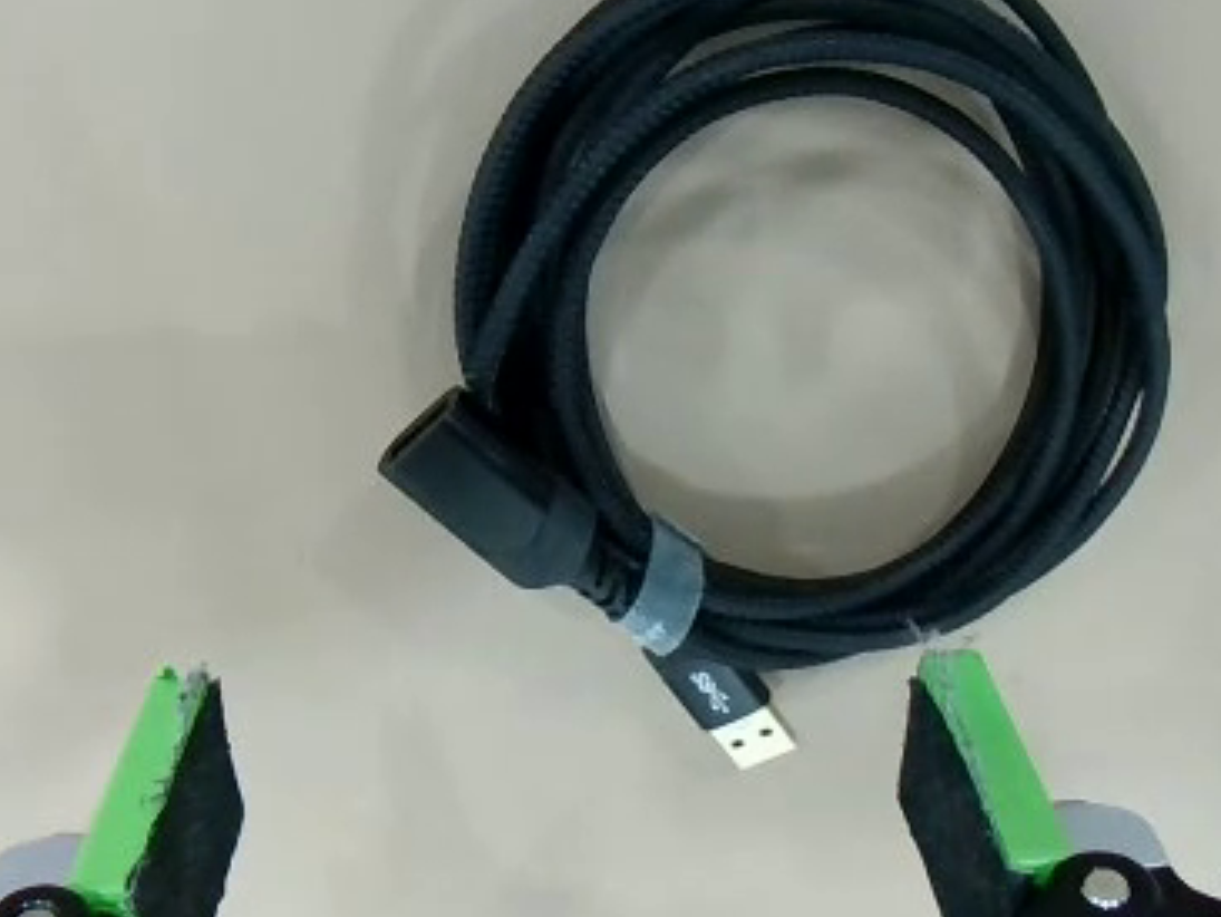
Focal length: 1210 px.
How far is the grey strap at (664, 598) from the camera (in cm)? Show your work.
Physical span ≈ 2.0 cm
Edges: (648, 648), (685, 537)
Apparent span = √((685 - 648)² + (648 - 537)²) = 117 px
Depth = focal length · physical span / apparent span = 1210 · 2.0 / 117 = 20.7 cm
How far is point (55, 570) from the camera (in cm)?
20.5
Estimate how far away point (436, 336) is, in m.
0.200
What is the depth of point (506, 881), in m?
0.231
